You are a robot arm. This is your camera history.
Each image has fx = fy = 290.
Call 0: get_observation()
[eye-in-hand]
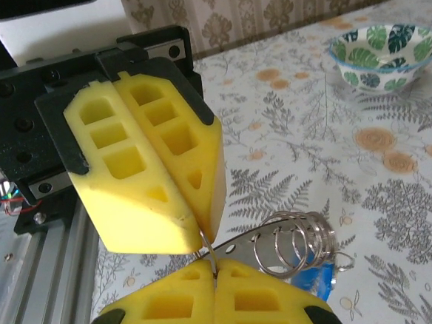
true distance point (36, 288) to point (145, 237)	26.9 cm
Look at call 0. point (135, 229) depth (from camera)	8.4 cm
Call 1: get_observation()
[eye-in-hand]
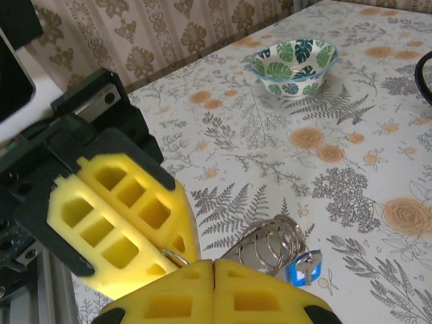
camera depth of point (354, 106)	39.5 cm
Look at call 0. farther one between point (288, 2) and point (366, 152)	point (288, 2)
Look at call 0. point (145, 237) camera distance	8.4 cm
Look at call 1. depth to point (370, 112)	38.0 cm
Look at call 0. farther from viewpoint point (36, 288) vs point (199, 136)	point (36, 288)
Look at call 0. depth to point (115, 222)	8.4 cm
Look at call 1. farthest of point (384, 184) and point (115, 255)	point (384, 184)
